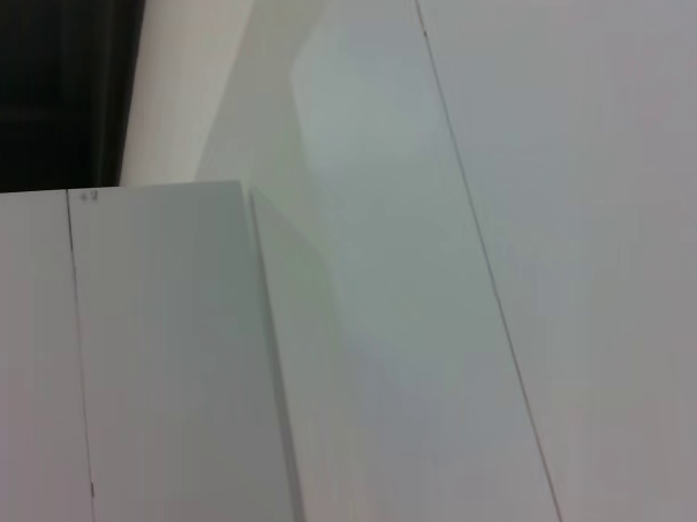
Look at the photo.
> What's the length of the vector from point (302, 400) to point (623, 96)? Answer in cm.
87.7 centimeters
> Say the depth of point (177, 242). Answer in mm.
1479 millimeters
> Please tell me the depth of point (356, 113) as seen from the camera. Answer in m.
0.919 meters
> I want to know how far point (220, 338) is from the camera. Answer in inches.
56.0 inches
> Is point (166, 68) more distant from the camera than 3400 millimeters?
nope
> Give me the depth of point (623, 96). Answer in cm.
52.2 centimeters
